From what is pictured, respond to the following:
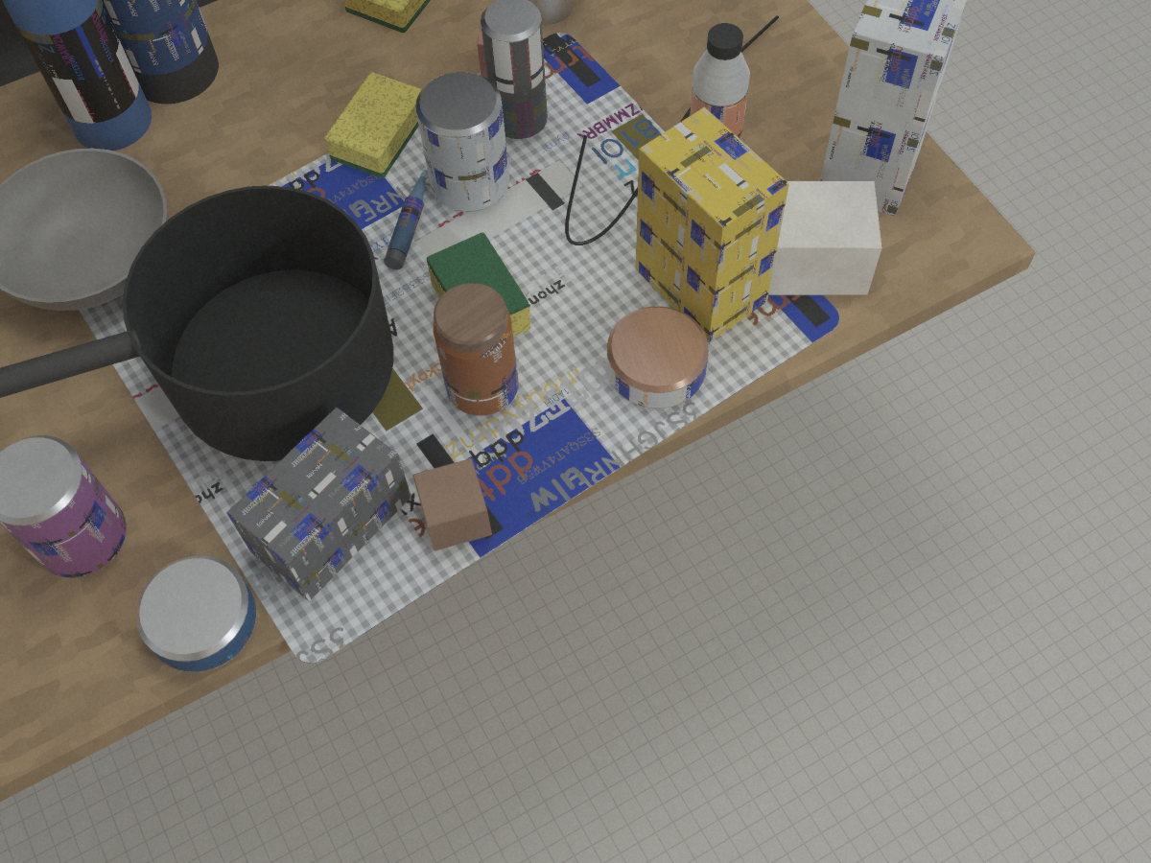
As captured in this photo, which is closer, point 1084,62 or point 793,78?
point 793,78

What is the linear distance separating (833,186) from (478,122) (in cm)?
30.8

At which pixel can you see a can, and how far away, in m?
(463, 140), 1.112 m

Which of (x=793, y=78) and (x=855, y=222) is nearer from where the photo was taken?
(x=855, y=222)

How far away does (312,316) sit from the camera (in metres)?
1.15

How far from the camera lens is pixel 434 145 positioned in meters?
1.13

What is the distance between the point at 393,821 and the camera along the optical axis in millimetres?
1534

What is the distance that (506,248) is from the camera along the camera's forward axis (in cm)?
118.1

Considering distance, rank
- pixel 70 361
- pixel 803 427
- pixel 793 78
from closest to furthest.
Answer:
1. pixel 70 361
2. pixel 793 78
3. pixel 803 427

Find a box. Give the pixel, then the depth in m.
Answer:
[890, 93], 1.066 m

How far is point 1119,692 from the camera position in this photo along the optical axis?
1.59m

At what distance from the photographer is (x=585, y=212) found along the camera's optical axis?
1.20m

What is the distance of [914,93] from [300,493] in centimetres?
58.3

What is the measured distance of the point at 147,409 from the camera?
3.642ft

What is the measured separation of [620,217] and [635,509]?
1.990 ft

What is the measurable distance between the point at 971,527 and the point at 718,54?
2.745 ft

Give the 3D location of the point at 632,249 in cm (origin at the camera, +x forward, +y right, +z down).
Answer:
(117.7, 5.1, -16.4)

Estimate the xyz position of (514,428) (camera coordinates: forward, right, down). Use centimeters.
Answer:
(109.3, -5.1, -0.3)

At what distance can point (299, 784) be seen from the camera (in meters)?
1.56
